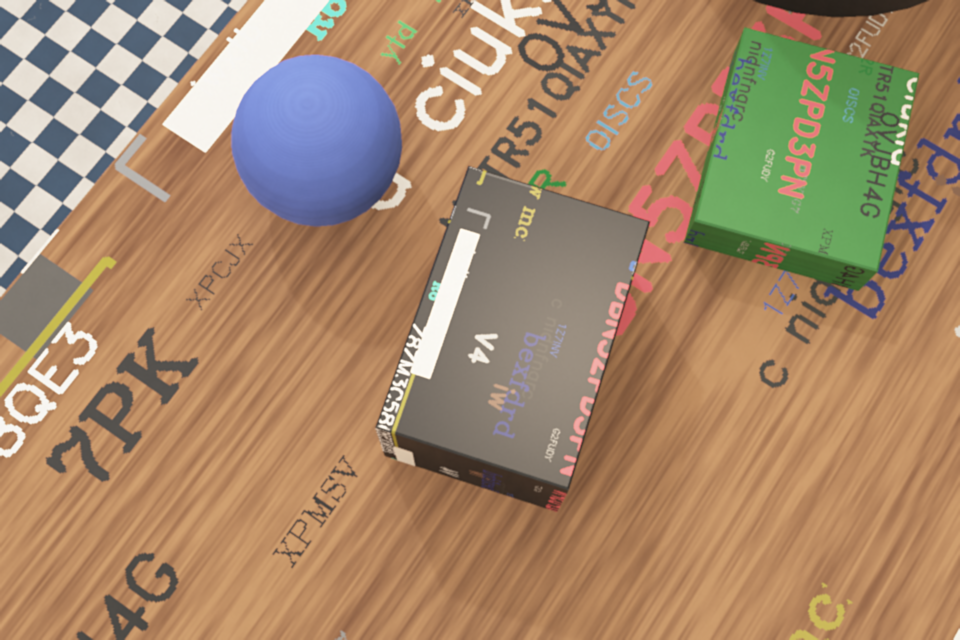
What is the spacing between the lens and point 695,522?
47.9 centimetres

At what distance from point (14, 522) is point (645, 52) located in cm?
32.4

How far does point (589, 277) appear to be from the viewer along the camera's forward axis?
44.8cm

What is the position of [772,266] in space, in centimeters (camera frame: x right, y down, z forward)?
(12.0, -2.2, 50.8)

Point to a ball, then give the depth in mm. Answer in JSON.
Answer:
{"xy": [316, 140], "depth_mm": 454}

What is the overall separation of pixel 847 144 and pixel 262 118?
23.2 centimetres

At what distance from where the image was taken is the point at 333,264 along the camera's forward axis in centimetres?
50.8

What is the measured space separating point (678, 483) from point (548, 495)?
6.3 centimetres

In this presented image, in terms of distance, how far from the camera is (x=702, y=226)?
19.31 inches

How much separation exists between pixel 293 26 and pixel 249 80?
32mm

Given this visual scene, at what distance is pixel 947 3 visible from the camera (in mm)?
547

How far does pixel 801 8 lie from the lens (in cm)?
54.0

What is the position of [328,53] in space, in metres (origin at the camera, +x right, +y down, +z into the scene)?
(-0.066, -0.116, 0.535)

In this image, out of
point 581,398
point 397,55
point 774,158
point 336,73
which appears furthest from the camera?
point 397,55

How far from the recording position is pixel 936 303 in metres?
0.507

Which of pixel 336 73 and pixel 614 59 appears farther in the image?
pixel 614 59

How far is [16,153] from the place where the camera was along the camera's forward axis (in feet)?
3.866

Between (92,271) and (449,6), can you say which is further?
(449,6)
